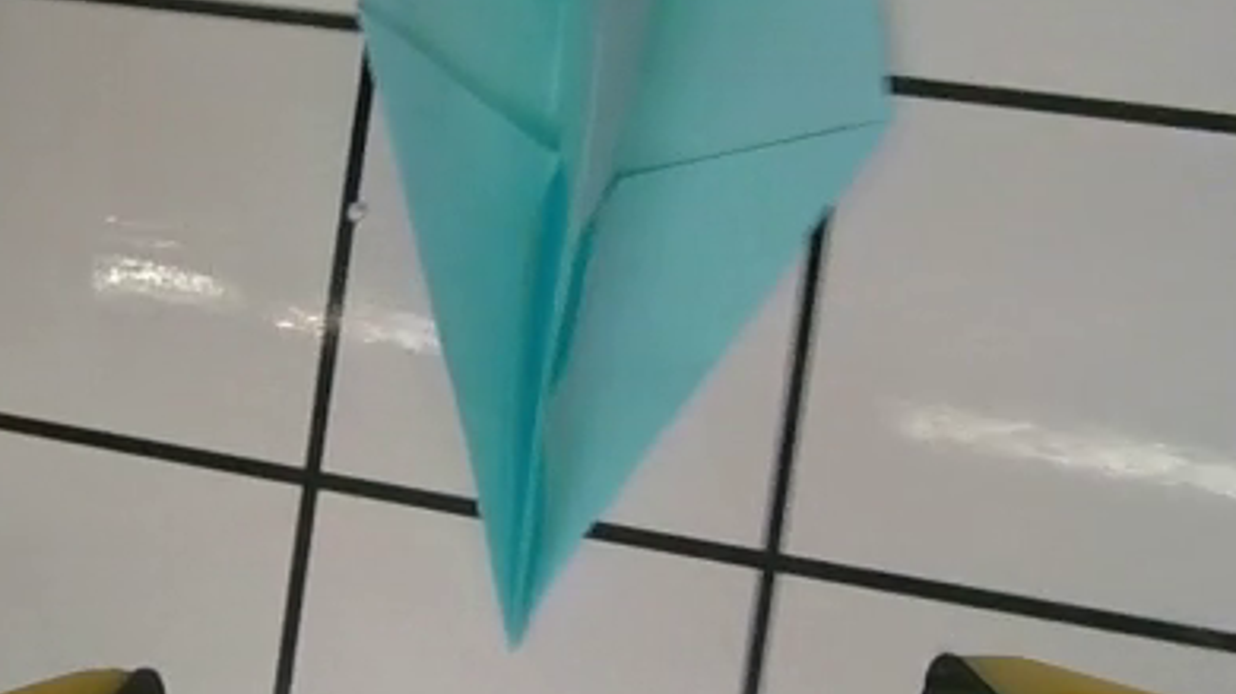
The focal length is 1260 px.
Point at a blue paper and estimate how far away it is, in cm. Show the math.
Pixel: (625, 33)
Edge pixels: (394, 151), (885, 92)
Size in the image = √((885 - 394)² + (151 - 92)²) = 495 px
Actual size ≈ 10.0 cm
Distance from the camera = focal length · actual size / size in the image = 1260 · 10.0 / 495 = 25.5 cm
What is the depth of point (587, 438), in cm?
26.4
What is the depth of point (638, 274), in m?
0.262
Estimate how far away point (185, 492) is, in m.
0.280
